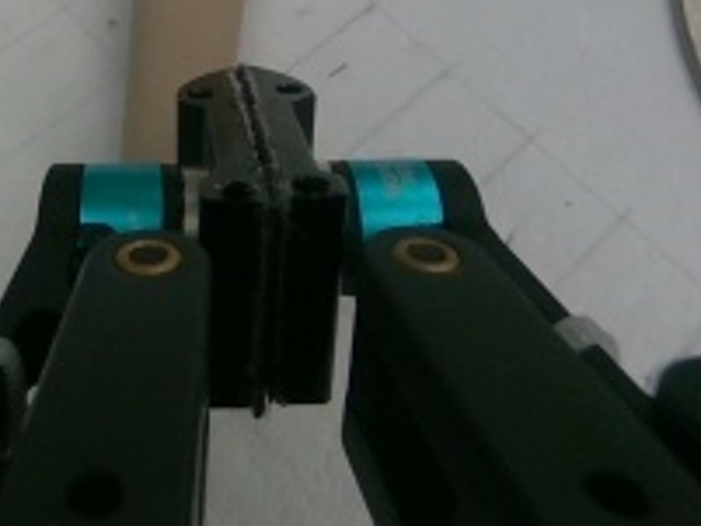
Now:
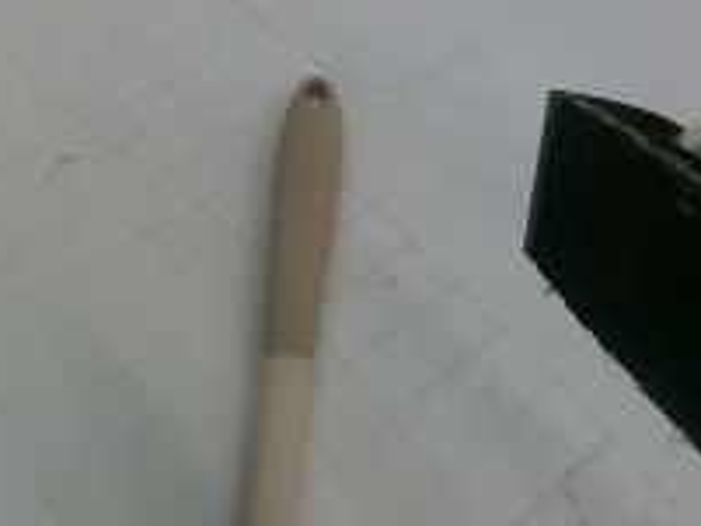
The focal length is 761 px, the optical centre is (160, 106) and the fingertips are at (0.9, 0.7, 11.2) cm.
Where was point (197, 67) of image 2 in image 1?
out of view
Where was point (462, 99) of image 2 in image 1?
out of view
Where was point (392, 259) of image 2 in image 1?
[341, 32]
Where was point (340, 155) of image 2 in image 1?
out of view
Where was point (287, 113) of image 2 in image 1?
out of view
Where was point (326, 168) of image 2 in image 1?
out of view
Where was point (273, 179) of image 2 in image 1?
out of view
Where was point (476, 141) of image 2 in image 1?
out of view
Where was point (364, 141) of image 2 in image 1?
out of view
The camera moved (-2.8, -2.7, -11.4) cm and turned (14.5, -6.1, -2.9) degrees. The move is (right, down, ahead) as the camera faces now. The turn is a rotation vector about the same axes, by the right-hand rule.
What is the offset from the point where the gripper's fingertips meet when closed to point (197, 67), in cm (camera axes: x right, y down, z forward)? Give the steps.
In image 1: out of view, so can't triangulate
Estimated depth ≈ 32.7 cm
Right of the camera = (x − centre x) × depth ÷ focal length = (197 − 160) × 32.7 ÷ 761 = 1.6 cm
Down from the camera = (y − centre y) × depth ÷ focal length = (67 − 106) × 32.7 ÷ 761 = -1.7 cm
From the fingertips = (right, down, depth) − fingertips = (1.6, -1.7, 32.7) − (0.9, 0.7, 11.2) = (0.7, -2.4, 21.5) cm
If I closed now, would that point be between the fingertips? no
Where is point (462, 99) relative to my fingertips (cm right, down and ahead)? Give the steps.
In image 1: out of view, so can't triangulate
Estimated depth ≈ 30.2 cm
Right of the camera = (x − centre x) × depth ÷ focal length = (462 − 160) × 30.2 ÷ 761 = 12.0 cm
Down from the camera = (y − centre y) × depth ÷ focal length = (99 − 106) × 30.2 ÷ 761 = -0.3 cm
From the fingertips = (right, down, depth) − fingertips = (12.0, -0.3, 30.2) − (0.9, 0.7, 11.2) = (11.1, -1.0, 19.0) cm
If I closed now, would that point be between the fingertips? no
